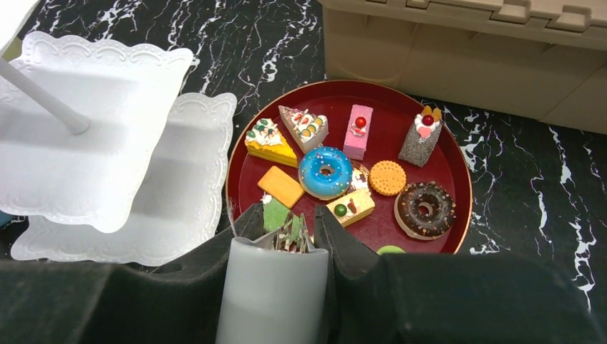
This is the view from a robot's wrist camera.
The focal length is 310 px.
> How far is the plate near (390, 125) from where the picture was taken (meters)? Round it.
0.44 m
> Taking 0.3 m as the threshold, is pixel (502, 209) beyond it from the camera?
Yes
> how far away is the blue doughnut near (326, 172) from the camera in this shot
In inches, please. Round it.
16 in
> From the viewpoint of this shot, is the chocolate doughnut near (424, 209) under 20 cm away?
No
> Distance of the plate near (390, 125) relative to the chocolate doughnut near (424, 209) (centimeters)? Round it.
13 cm
